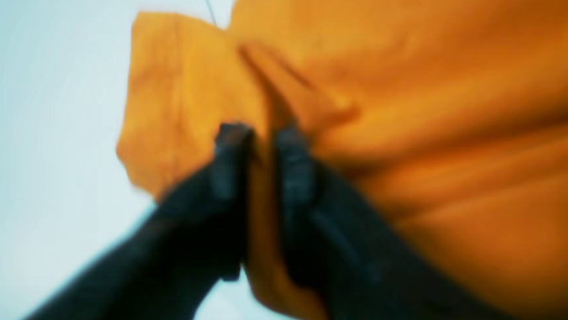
How far away from the viewer does the surface at (6,155) sit? About 28.1 centimeters from the camera.
Seen from the camera, which is farther off, the surface at (104,61) or the surface at (33,52)? It would be the surface at (33,52).
Which object has the greater depth, the surface at (40,186) or the surface at (22,70)? It's the surface at (22,70).
How far is the surface at (33,52) to the surface at (19,127)? It's about 6.5 centimeters.
What's farther from the viewpoint: the surface at (235,319) or the surface at (19,127)? The surface at (19,127), it's more distant.
Tell me how far it is between the surface at (235,319) and the surface at (40,186). My estimate is 18.6 centimeters.
How far off is the surface at (6,155) from the surface at (104,61)? 12.5 centimeters or so.
